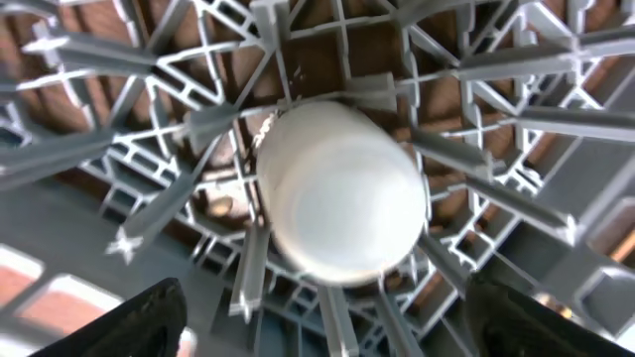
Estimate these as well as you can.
### For this image, is the small white cup near (341,193) less than 5 cm away from the camera? Answer yes or no.
no

### How far into the scene is pixel (80,339), counting from the camera? Use cm.
6.0 cm

### Please report the distance between the lens and pixel (107,185). Use cm.
20.4 cm

### Of pixel (360,240) and pixel (278,265), which sits deeper in the scene?
pixel (278,265)

### Let me know the depth of pixel (619,147). Use cm.
19.7 cm

### Estimate how far from the lens pixel (464,178) is. Use cm.
22.5 cm

### How far back from the lens is pixel (34,88)? Use cm.
18.4 cm

### Find the distance between the small white cup near (341,193) and pixel (619,147). Use cm.
19.9 cm

